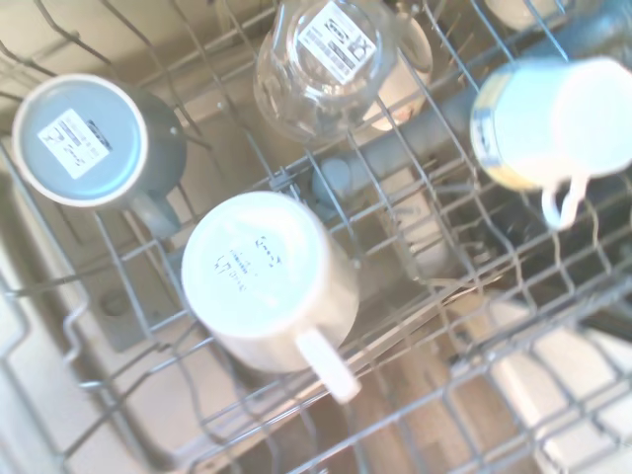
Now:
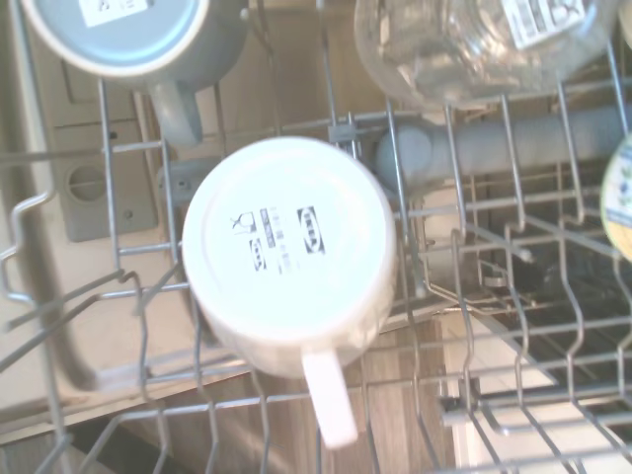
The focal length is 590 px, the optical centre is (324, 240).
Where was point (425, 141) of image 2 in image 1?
[342, 164]
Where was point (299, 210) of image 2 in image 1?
[256, 242]
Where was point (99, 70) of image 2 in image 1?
[90, 204]
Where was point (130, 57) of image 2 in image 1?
[109, 187]
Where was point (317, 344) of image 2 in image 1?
[301, 324]
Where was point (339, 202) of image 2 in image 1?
[280, 226]
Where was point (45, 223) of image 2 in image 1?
[93, 346]
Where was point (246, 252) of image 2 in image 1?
[229, 282]
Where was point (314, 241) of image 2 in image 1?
[272, 258]
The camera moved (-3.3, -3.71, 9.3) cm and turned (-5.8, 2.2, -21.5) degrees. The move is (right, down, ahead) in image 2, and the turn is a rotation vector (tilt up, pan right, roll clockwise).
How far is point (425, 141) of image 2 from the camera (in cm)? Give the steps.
Match in image 1: (342, 164)
Lens distortion: small
With the camera's turn undone = (342, 164) rotated by (5.8, -2.2, 21.5) degrees = (358, 112)
Disparity in x = 358 − 425 = -67 px
Pixels from centre = 358 − 324 = 34 px
Depth = (focal length × move right − pixels from centre × move ahead) / disparity = (590 × (-3.3) − 34 × 9.3) / (-67) = (-1947 − 316.2) / (-67) = -2263.2 / (-67) = 33.8 cm
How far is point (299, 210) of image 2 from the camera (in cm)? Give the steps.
Match in image 1: (256, 242)
Lens distortion: small
With the camera's turn undone = (256, 242) rotated by (5.8, -2.2, 21.5) degrees = (248, 154)
Disparity in y = 154 − 210 = -56 px
Pixels from centre = 154 − 240 = -86 px
Depth = (focal length × move down − pixels from centre × move ahead) / disparity = (590 × (-3.71) − (-86) × 9.3) / (-56) = (-2188.9 − (-799.8)) / (-56) = -1389.1 / (-56) = 24.8 cm
